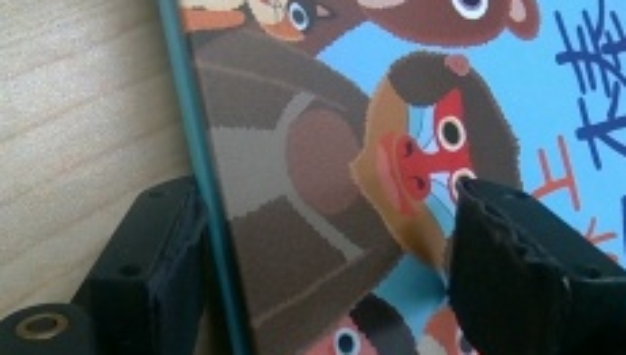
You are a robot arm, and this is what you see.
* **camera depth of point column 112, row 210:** 10cm.
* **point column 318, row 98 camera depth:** 10cm.
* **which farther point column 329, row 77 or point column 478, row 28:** Point column 478, row 28.
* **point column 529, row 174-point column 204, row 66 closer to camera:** Point column 204, row 66.
